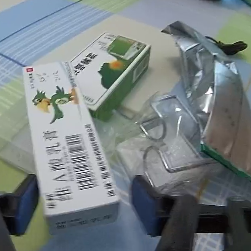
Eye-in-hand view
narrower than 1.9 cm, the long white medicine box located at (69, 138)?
No
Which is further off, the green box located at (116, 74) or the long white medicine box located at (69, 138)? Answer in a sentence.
Between the green box located at (116, 74) and the long white medicine box located at (69, 138), the object deeper in the scene is the green box.
